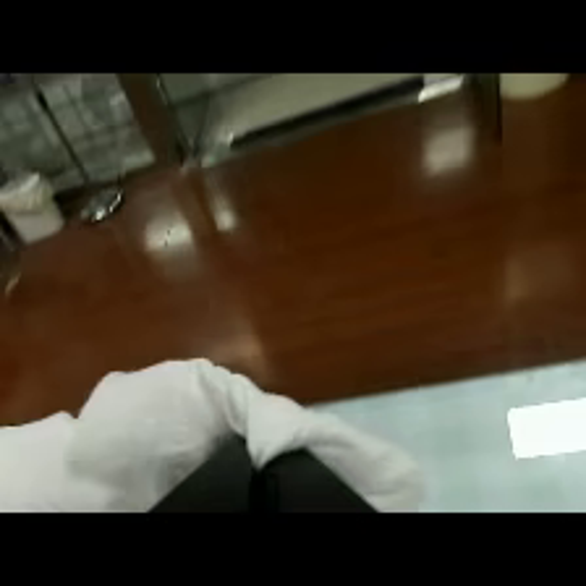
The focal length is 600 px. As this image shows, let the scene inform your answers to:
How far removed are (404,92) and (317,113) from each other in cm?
35.4

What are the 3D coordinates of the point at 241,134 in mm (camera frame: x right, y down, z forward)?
(-54, -833, 2613)

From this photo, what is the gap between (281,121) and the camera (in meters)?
2.584

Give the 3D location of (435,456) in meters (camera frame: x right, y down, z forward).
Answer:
(0.199, 0.144, 0.661)

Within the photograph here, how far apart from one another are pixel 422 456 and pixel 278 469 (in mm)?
550

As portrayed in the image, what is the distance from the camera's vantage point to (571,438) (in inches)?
24.78

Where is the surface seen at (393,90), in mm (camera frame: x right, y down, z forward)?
(557, -943, 2403)

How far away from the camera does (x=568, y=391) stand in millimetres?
672

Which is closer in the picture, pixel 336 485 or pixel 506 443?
pixel 336 485

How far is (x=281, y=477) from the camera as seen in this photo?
0.518 ft

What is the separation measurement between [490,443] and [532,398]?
2.99 inches

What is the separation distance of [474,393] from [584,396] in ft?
0.371

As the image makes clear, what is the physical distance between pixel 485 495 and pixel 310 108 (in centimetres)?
218.8

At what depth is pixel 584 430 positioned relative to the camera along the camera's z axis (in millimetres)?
632

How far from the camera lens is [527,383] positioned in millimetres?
696

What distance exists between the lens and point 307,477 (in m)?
0.151

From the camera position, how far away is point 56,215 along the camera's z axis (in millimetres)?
2855

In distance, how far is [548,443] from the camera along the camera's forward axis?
0.635 m

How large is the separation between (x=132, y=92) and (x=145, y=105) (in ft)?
0.246

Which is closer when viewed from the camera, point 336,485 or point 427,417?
point 336,485
